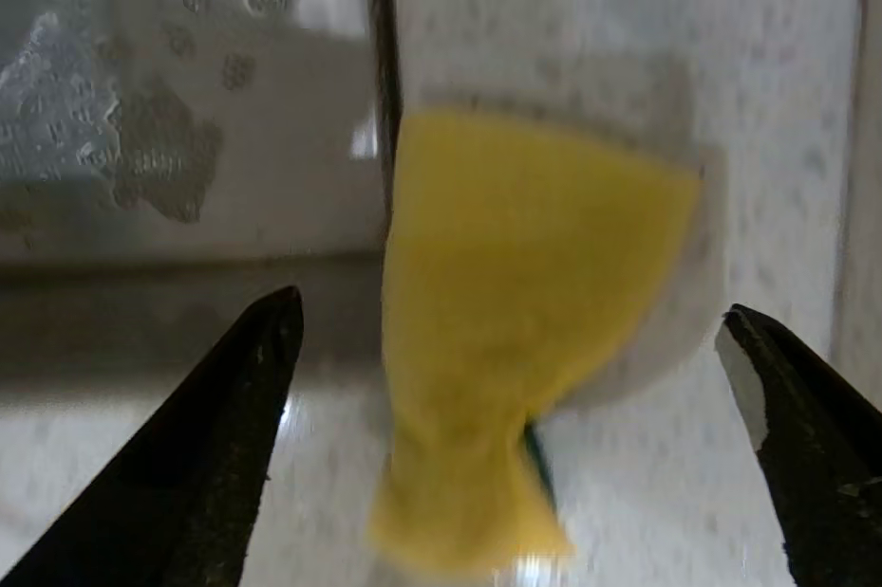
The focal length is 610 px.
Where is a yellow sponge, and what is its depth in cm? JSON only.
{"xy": [504, 236], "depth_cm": 12.3}
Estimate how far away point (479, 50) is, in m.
0.125
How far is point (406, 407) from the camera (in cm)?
12.8
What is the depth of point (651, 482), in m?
0.145
